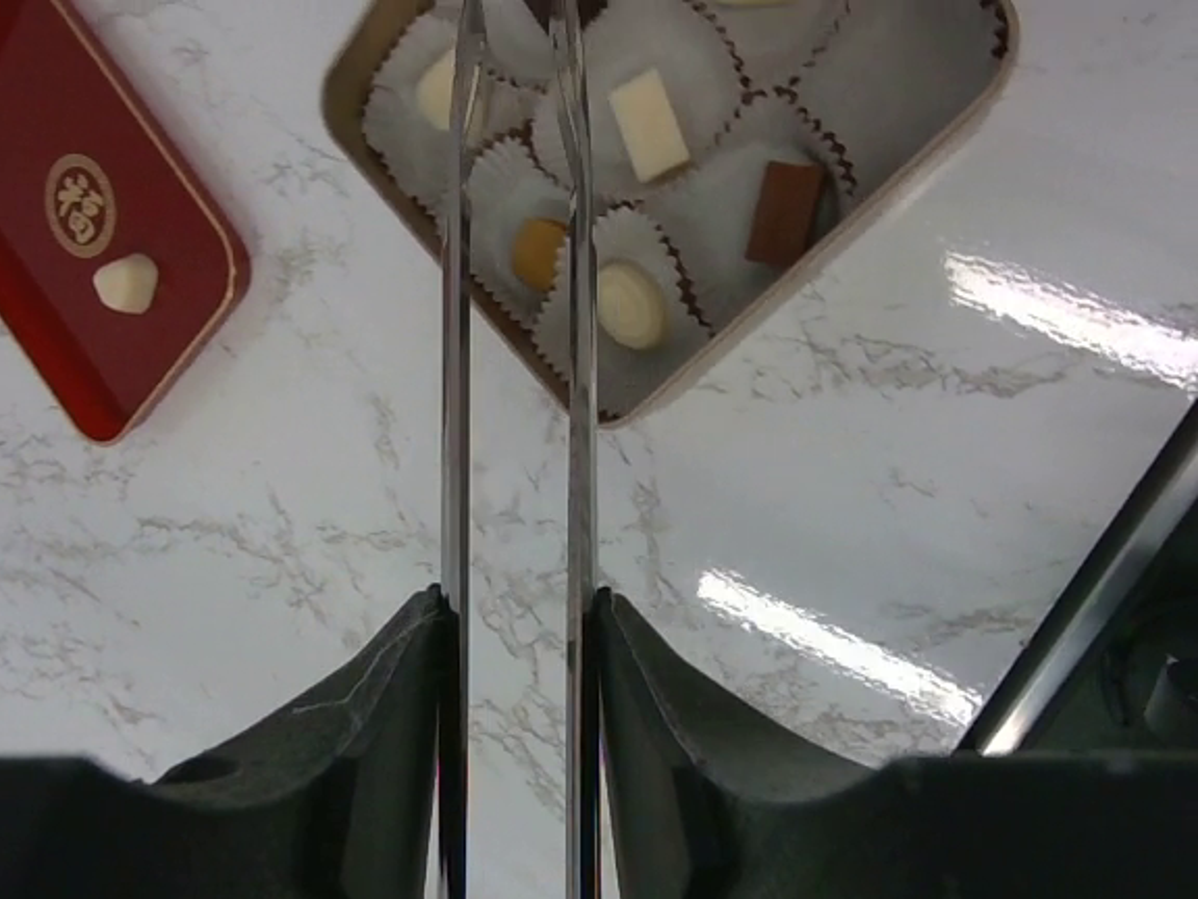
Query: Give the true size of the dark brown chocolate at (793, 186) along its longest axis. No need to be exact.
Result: 3 cm.
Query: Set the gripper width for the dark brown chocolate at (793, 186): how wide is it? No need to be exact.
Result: 2 cm.
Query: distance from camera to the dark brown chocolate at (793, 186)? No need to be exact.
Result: 29 cm.
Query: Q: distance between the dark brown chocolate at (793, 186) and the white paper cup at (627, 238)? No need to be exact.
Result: 6 cm.
